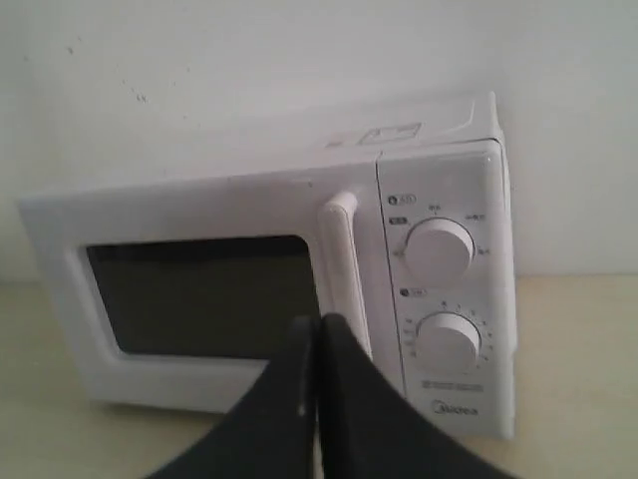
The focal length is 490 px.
The surface at [571, 234] vs the surface at [253, 220], which is nearer the lens?
surface at [253, 220]
What is the depth value of the surface at [182, 37] (centimeters)? Just the number.
72
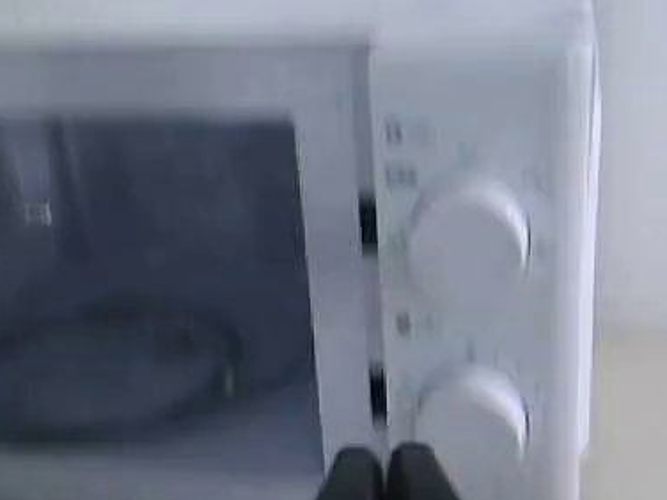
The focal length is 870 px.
The surface at [533, 132] vs the surface at [105, 433], which is nearer the lens?
surface at [533, 132]
What is the depth value of the surface at [605, 135] (centimeters)? Just the number.
64
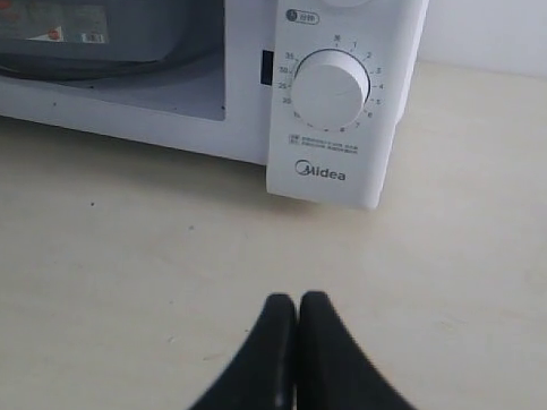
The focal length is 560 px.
The surface at [516, 48] vs the surface at [332, 333], which is nearer the lens?
surface at [332, 333]
What is the depth value of the surface at [264, 143] (centimeters)? Just the number.
41
